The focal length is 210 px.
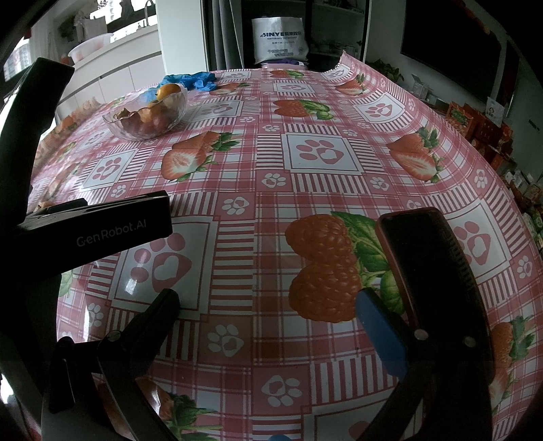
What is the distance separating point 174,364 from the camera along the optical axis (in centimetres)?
9.0

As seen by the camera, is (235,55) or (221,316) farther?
(235,55)

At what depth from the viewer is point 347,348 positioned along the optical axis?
9.6cm

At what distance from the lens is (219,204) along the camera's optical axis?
157 millimetres

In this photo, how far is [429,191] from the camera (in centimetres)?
16.3

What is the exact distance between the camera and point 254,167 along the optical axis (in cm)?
18.4

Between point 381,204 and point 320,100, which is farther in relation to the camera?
point 320,100

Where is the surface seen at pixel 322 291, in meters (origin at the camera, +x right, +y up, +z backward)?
(0.033, -0.035, -0.117)

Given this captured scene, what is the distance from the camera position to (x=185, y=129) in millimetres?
238

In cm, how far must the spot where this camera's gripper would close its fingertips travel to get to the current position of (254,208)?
6.0

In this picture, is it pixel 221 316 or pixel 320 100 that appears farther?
pixel 320 100

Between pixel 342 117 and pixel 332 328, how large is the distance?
0.272 m

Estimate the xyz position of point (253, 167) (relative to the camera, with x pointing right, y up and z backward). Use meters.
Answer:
(-0.012, 0.059, -0.184)

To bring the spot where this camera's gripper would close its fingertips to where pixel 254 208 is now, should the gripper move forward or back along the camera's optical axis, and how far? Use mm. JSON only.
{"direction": "forward", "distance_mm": 25}

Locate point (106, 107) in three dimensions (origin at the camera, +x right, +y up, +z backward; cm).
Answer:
(-48.8, 38.2, -40.9)

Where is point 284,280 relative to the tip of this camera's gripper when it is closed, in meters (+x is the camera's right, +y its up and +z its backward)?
(0.010, 0.008, 0.008)

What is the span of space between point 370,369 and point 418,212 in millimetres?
124

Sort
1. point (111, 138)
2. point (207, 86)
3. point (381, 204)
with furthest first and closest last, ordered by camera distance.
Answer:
1. point (207, 86)
2. point (111, 138)
3. point (381, 204)

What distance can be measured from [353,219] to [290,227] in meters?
0.050

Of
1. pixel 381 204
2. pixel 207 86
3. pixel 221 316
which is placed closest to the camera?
pixel 221 316

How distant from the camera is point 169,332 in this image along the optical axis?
101 millimetres

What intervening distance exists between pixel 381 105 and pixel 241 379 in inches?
15.30

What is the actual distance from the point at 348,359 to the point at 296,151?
0.607 feet

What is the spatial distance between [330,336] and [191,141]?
0.232 metres

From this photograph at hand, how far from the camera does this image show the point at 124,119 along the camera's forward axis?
0.182m

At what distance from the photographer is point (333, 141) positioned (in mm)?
212

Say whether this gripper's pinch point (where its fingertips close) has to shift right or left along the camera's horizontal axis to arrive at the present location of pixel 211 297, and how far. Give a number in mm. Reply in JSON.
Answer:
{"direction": "left", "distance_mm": 33}
